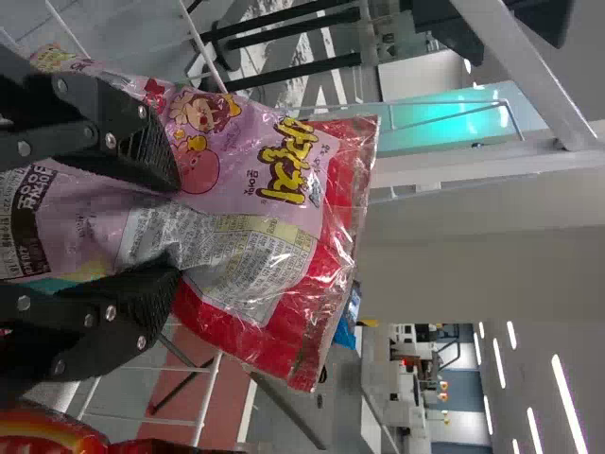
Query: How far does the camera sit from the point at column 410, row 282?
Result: 186.3 cm
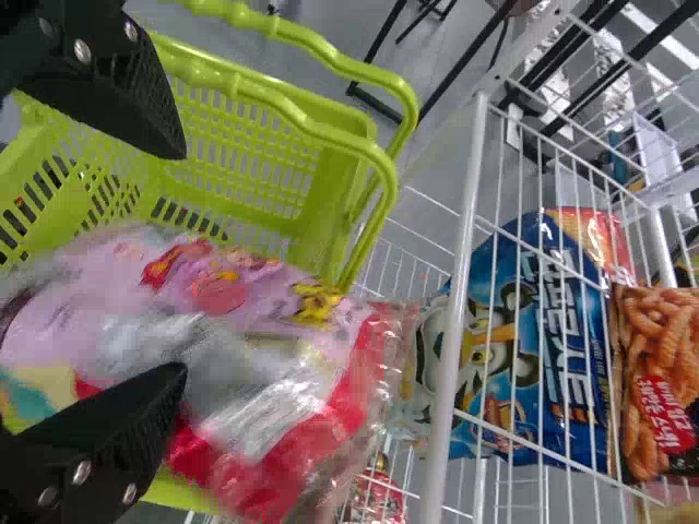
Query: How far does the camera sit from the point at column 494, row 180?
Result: 213.6 cm
